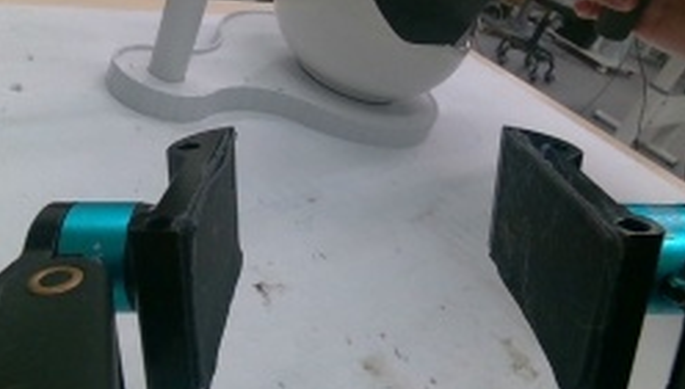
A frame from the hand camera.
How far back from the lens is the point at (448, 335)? 25.9 cm
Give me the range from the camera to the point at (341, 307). 24.6 cm
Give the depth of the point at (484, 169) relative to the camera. 42.4 cm
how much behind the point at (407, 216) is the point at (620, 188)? 18.3 cm
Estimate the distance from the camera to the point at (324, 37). 35.5 cm
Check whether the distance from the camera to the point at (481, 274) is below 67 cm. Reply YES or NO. YES
